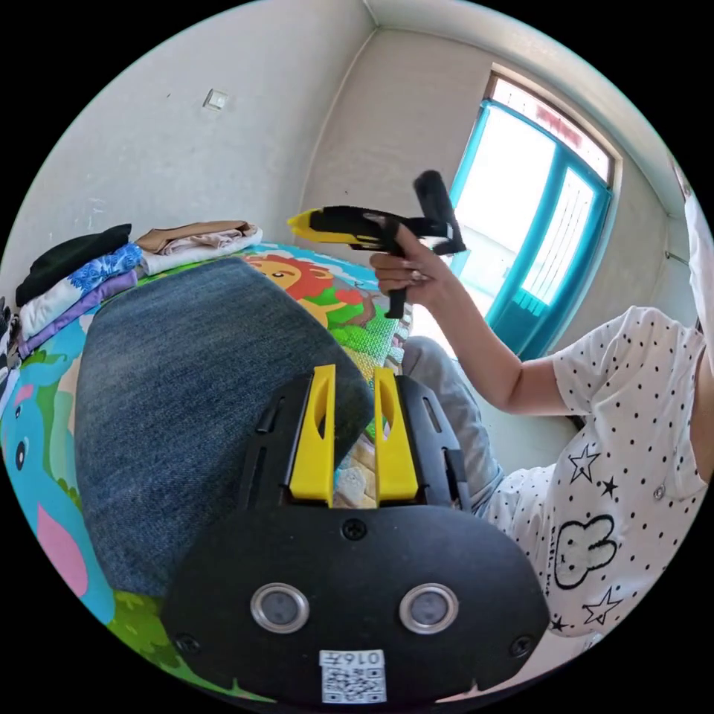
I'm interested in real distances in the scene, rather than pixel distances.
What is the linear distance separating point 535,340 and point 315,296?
2.551 meters

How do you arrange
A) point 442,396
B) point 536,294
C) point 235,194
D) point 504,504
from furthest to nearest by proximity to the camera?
point 536,294 → point 235,194 → point 442,396 → point 504,504

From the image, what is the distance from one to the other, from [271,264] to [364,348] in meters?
0.544

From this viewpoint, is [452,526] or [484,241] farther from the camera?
[484,241]

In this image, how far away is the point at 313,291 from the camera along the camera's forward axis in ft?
1.853

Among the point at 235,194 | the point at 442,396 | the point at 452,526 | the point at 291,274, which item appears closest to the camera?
the point at 452,526

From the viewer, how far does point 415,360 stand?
1.765 ft

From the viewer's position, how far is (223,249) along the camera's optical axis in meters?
0.660

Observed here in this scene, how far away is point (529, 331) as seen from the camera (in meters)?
1.874

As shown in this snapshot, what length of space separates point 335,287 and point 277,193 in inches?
57.32

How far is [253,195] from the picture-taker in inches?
43.19

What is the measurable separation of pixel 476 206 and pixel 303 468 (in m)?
2.351

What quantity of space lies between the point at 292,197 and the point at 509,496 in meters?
2.335

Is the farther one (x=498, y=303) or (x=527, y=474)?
(x=498, y=303)

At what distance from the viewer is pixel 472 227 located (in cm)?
160.0

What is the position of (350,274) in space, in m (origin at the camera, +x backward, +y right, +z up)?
(-0.784, -0.032, 0.351)

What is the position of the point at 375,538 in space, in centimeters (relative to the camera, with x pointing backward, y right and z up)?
(-4.3, 0.4, -4.6)

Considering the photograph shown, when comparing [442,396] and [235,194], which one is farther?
[235,194]

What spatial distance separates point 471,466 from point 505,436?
1497 millimetres

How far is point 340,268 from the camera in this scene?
811 mm

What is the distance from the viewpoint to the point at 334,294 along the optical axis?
0.580 meters

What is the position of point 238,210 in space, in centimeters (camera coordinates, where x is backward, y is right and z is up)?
(-105.3, -81.6, 102.8)

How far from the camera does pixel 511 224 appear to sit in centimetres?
143.3
